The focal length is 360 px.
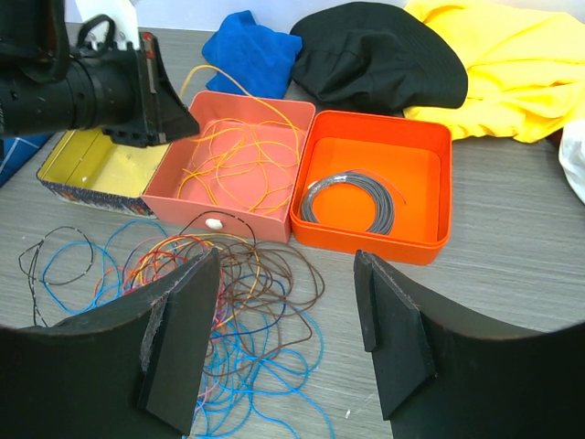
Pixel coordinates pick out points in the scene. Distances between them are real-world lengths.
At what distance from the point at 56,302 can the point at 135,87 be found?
0.306m

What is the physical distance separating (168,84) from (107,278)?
0.262 meters

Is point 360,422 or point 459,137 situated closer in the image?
point 360,422

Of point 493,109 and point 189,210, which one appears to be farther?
point 493,109

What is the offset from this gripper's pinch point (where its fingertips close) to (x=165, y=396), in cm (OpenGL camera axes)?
(-3.0, -2.7, 5.9)

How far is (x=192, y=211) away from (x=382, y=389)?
14.51 inches

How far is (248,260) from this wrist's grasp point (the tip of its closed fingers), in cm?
31.1

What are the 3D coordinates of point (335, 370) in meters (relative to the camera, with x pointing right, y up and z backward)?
(0.046, -0.164, -0.387)

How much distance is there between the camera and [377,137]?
1.711ft

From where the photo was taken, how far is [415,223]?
463 mm

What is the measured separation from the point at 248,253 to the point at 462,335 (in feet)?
1.330

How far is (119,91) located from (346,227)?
29.9cm

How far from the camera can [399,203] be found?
479 millimetres

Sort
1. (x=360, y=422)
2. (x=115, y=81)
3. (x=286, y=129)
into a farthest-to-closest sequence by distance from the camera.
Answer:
(x=286, y=129) > (x=360, y=422) > (x=115, y=81)

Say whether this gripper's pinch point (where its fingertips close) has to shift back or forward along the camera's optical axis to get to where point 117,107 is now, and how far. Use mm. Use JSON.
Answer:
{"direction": "forward", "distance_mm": 152}

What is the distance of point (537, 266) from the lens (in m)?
0.426

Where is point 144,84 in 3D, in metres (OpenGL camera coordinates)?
(-0.130, 0.117, -0.309)

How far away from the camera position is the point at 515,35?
0.499m

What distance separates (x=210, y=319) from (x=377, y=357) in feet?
0.203

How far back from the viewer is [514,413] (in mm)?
51

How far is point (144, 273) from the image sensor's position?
45.8 cm

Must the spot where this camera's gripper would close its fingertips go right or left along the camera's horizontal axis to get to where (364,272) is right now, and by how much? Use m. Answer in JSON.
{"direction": "right", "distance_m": 0.030}

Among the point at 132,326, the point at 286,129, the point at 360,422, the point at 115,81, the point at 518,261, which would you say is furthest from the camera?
the point at 286,129

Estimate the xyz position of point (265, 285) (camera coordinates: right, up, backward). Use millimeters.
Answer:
(-35, -81, -437)

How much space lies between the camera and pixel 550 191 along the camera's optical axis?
0.475 metres

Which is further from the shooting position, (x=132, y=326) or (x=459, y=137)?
(x=459, y=137)

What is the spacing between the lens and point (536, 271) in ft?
1.390
